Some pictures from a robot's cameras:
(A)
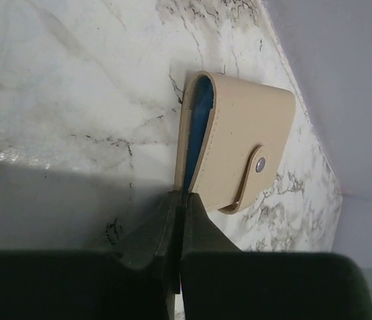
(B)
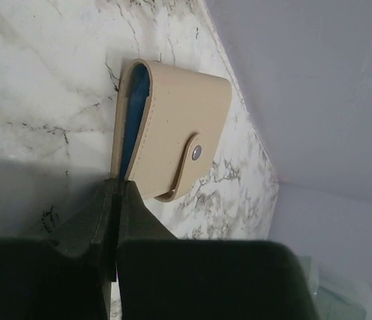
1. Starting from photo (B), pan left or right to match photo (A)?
left
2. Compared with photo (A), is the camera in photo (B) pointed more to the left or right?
right
